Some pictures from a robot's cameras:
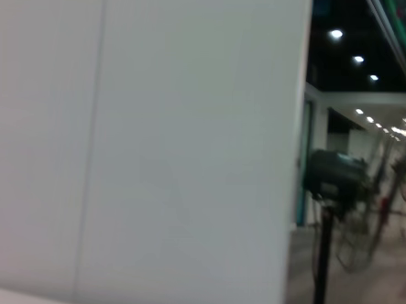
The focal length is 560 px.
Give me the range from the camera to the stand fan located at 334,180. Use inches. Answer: I'd say 68 inches.
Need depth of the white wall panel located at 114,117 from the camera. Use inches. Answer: Maybe 40 inches.
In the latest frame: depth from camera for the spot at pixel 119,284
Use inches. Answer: About 40 inches from the camera.
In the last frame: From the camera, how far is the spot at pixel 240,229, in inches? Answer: 37 inches, roughly.
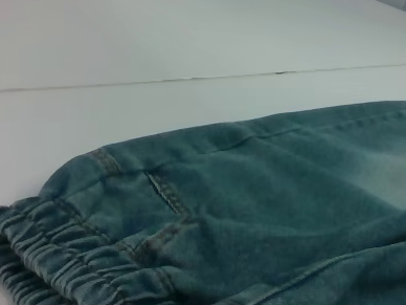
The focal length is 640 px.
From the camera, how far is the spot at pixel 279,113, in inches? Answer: Its depth is about 23 inches.
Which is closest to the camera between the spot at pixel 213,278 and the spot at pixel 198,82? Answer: The spot at pixel 213,278, I think.
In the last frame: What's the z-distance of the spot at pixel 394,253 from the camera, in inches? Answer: It's roughly 14 inches from the lens.
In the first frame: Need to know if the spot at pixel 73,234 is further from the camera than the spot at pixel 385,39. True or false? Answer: False.
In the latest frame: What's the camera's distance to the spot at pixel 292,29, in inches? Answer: It's 34 inches away.
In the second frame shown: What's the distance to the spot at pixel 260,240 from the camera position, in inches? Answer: Estimated at 14 inches.
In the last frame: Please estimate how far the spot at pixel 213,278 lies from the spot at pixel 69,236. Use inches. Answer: They're about 3 inches apart.
